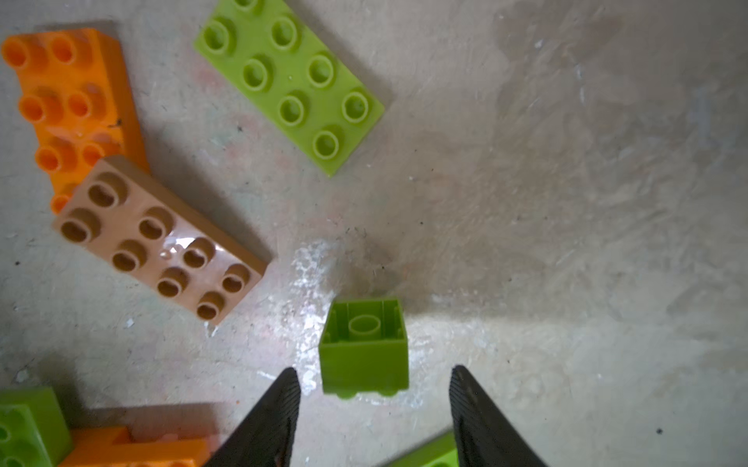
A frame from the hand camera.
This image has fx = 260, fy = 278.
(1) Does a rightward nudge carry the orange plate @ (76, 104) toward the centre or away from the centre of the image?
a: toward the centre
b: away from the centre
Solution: a
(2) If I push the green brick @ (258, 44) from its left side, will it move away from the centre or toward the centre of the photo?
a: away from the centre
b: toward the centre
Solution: b
